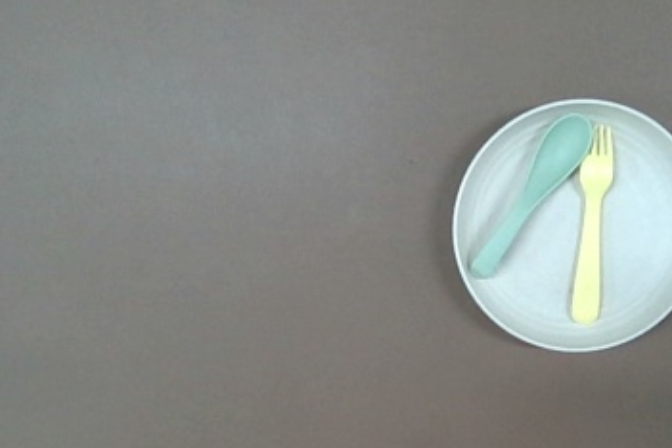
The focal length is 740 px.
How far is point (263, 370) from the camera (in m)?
0.62
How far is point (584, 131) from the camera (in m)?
0.57
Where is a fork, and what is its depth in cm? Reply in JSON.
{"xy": [598, 165], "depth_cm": 57.9}
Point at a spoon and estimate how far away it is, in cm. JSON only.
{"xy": [563, 146], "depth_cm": 57.2}
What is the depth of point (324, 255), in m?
0.61
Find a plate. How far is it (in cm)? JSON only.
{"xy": [653, 226], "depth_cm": 59.0}
